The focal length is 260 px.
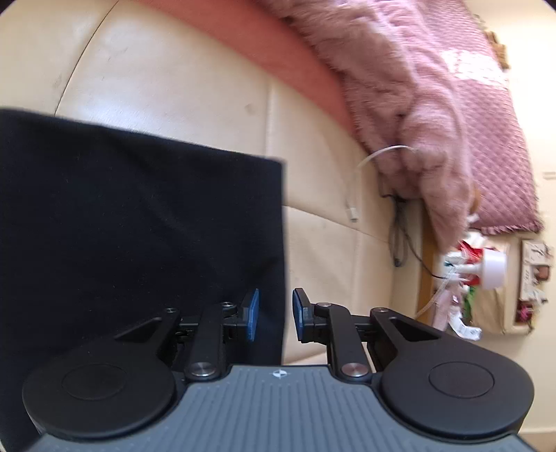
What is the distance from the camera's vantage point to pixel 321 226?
1.013ft

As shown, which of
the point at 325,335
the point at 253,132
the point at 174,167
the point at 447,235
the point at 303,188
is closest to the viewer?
the point at 325,335

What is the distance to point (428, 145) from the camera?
32.3 cm

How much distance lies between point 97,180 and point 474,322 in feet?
3.917

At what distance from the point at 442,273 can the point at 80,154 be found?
2.066 feet

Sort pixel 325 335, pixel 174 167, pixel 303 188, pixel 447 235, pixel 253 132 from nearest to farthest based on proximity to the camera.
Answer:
pixel 325 335, pixel 174 167, pixel 253 132, pixel 303 188, pixel 447 235

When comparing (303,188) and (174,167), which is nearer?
(174,167)

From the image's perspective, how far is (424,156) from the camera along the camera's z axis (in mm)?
328

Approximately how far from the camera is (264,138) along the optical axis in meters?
0.245

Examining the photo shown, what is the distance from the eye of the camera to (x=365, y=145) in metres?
0.405

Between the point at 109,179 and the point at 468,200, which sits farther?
the point at 468,200

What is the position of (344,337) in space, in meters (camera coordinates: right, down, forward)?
(0.021, 0.034, 0.077)

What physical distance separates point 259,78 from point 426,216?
1.479ft

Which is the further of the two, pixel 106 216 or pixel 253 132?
pixel 253 132

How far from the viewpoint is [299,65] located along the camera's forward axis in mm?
289

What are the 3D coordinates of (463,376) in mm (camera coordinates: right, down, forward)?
(49, 38, 48)

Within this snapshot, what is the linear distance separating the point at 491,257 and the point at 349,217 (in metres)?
0.402

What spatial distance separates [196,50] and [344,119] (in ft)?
0.823

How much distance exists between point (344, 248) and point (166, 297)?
0.250m

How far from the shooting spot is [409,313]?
1.571ft

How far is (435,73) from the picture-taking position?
0.341m

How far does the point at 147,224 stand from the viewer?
0.489 ft

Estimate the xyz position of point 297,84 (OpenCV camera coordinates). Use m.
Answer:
(0.023, -0.184, 0.288)
